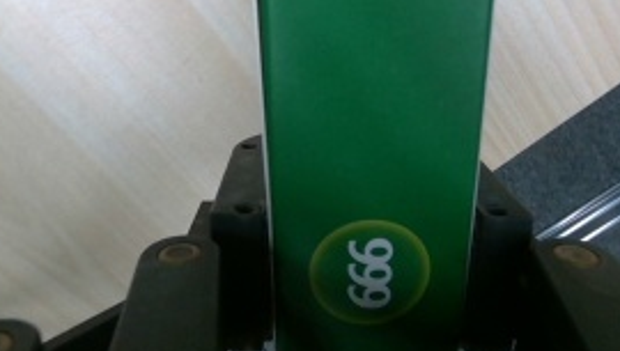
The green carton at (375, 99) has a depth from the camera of seven centimetres.
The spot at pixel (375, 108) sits seven centimetres from the camera.
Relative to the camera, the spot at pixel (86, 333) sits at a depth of seven centimetres.
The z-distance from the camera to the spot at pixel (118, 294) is twenty-five centimetres.
